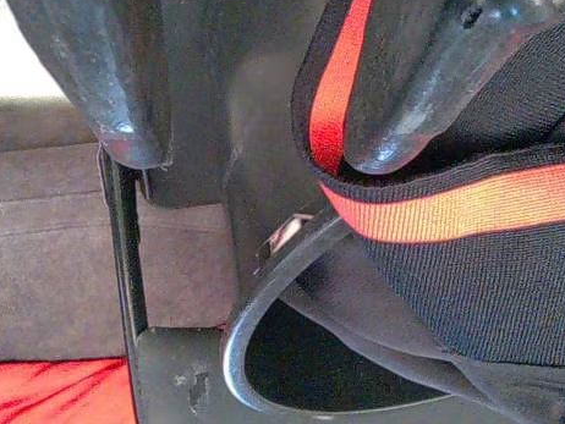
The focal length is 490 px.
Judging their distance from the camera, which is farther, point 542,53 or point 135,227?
point 135,227

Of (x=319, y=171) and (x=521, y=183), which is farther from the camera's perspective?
(x=319, y=171)

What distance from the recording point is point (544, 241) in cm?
11.3

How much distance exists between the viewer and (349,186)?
0.385 ft

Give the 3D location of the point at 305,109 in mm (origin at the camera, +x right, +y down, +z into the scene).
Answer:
(6, -26, 123)

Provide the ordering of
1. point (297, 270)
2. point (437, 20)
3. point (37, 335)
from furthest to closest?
point (37, 335), point (297, 270), point (437, 20)

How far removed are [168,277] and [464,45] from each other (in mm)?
566

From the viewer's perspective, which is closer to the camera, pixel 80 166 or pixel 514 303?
pixel 514 303

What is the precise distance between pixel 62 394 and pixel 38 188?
258 millimetres

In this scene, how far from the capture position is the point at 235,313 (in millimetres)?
194

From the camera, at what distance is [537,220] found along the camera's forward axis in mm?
109

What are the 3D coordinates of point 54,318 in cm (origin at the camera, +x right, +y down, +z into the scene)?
(-27.0, 12.6, 56.2)

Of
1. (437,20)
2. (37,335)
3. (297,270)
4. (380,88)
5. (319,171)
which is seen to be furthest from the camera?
(37,335)

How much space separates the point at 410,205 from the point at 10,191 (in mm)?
566

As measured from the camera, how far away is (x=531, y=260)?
0.383 ft

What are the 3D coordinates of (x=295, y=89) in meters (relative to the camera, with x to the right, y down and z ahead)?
(0.003, -0.032, 0.126)

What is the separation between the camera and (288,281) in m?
0.17

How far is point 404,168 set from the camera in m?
0.11

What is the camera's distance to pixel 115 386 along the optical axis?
61.5 centimetres

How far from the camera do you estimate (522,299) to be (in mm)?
123

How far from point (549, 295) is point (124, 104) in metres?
0.11

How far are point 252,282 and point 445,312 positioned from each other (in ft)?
0.24

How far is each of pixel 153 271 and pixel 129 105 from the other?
54.0cm
